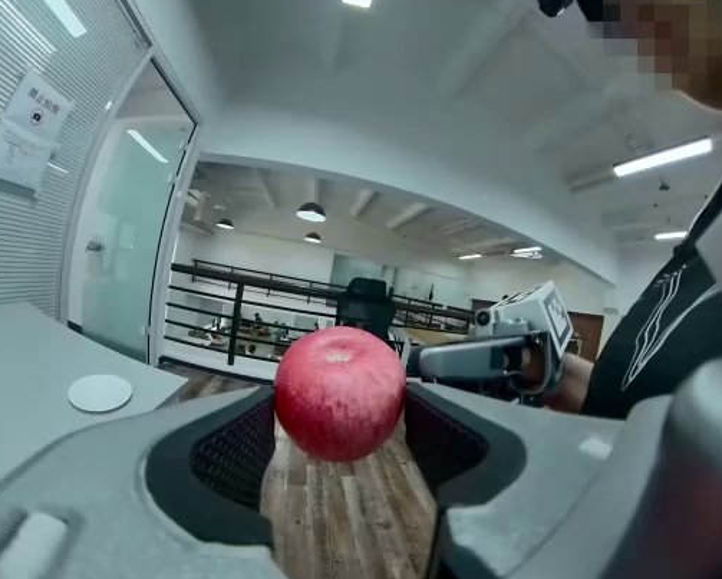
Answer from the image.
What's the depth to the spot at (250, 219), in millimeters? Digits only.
6108
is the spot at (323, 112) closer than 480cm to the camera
yes
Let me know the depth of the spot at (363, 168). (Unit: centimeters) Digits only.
207.1
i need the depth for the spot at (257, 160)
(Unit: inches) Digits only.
72.5
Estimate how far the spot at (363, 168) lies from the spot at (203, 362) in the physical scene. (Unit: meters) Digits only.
2.557
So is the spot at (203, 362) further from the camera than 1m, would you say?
yes
